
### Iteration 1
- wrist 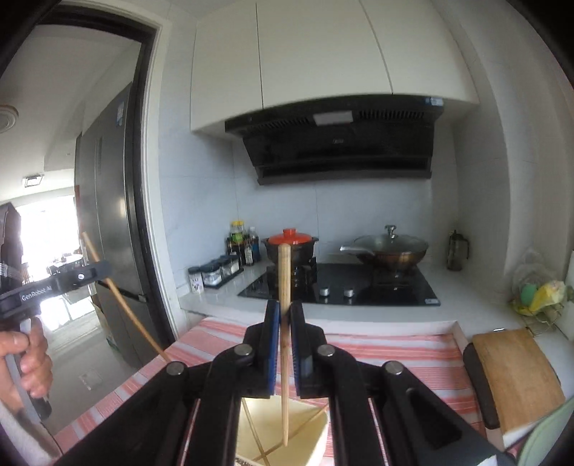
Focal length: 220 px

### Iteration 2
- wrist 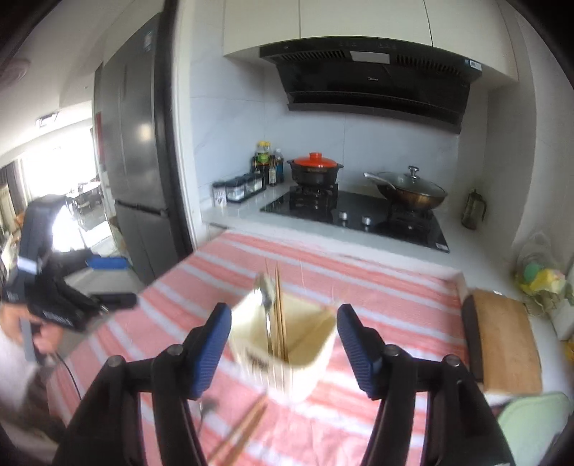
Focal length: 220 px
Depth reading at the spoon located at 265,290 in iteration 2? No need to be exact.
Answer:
I'd say 39 cm.
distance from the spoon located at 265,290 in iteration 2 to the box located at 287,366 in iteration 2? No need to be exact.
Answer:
Estimated: 15 cm.
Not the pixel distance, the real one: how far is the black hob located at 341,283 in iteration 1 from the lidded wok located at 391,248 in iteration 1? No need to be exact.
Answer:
It comes to 26 cm.
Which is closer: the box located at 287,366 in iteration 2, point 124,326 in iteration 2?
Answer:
The box located at 287,366 in iteration 2 is in front.
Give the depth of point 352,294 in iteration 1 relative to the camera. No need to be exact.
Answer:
73 cm from the camera.
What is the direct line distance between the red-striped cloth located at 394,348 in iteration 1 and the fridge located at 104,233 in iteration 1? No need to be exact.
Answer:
About 140 cm apart.
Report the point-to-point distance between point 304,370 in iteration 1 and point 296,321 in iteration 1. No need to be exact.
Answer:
It's about 3 cm.
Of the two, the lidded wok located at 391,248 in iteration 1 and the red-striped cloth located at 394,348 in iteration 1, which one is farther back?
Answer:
Looks like the lidded wok.
